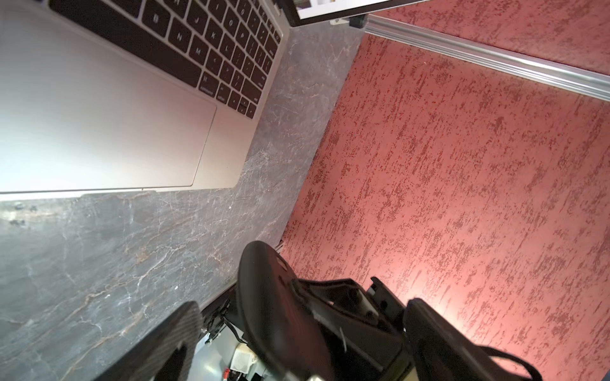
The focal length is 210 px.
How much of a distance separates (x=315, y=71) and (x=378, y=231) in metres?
0.493

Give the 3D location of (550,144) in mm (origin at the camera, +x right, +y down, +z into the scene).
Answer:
(665, -111, 573)

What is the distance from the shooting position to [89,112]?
13.0cm

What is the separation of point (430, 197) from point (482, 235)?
0.566 feet

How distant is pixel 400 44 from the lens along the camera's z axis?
0.657 metres

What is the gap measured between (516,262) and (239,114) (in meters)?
0.813

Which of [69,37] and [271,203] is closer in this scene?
[69,37]

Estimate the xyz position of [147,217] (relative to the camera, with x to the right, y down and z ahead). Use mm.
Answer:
(-152, 26, 209)

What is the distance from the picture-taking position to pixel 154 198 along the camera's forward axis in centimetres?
20.8

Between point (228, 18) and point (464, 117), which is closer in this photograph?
point (228, 18)

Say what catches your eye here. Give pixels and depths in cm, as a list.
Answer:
- flat black oval mouse (274, 313): 9.6 cm

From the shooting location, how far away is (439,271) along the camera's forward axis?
0.657 metres

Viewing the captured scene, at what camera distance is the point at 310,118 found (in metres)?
0.521

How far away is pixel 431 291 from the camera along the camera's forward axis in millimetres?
666

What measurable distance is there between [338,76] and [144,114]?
0.530m

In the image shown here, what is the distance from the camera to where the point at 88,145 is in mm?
136

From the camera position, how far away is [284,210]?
637 mm

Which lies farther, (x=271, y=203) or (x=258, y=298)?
(x=271, y=203)
